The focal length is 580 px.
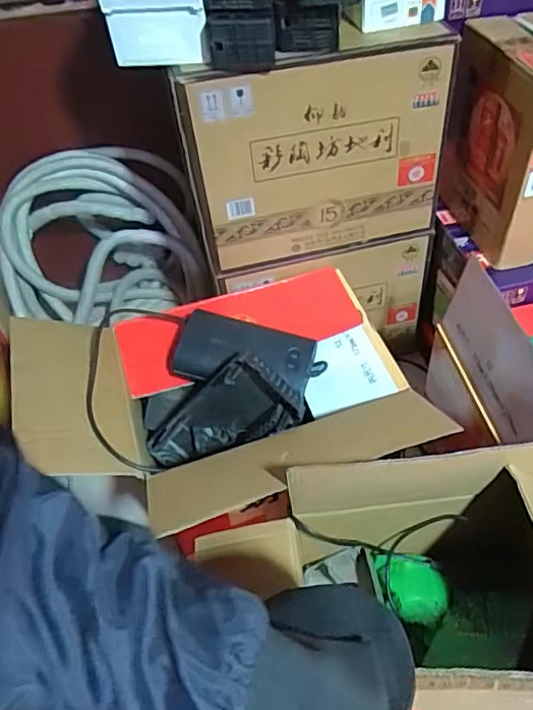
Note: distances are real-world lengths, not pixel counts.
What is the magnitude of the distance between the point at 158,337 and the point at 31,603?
659mm

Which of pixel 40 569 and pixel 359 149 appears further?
pixel 359 149

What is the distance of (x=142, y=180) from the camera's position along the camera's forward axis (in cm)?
118.8

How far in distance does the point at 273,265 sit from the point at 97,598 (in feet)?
2.374

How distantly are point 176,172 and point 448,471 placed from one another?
85.8 cm

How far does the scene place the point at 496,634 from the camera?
646mm

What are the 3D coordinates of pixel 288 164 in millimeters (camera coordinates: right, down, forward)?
(35, -275, 829)

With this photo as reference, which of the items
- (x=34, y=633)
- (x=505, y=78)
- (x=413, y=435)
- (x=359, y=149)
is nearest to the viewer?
(x=34, y=633)

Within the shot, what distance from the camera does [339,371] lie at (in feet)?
2.866

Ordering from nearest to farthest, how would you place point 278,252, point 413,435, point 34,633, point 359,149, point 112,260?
1. point 34,633
2. point 413,435
3. point 359,149
4. point 278,252
5. point 112,260

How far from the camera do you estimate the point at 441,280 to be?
3.378ft

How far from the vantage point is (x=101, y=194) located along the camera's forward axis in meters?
1.183

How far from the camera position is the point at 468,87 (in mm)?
841

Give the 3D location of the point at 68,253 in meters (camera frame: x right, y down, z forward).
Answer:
(-0.382, -0.201, 1.182)

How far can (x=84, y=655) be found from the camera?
0.292 metres

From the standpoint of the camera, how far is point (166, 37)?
706mm

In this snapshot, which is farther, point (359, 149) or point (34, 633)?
point (359, 149)

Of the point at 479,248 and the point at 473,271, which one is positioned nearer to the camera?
the point at 473,271

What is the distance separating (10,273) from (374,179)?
715 mm

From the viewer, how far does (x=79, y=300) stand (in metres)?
1.211

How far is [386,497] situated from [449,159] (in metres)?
0.582

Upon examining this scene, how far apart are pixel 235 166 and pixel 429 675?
66.0cm

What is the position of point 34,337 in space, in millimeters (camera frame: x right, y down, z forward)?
(-318, -26, 840)
